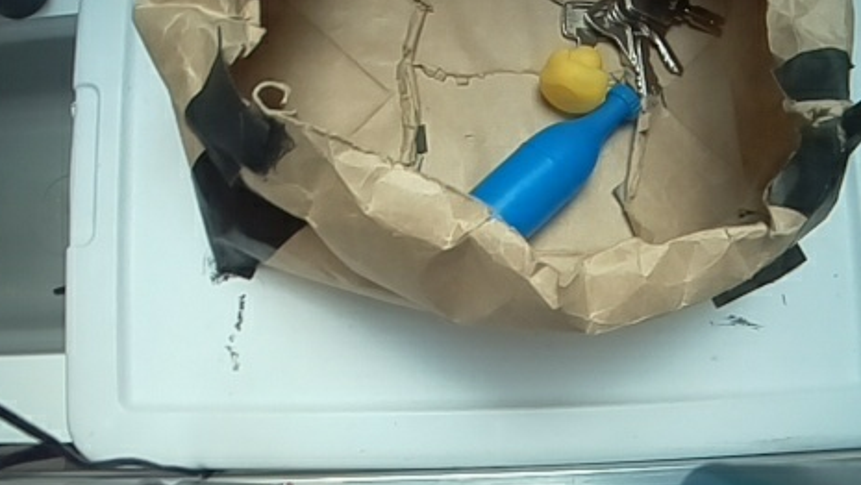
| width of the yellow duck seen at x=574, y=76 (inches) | 1.3 |
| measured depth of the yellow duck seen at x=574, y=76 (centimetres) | 27.8 |
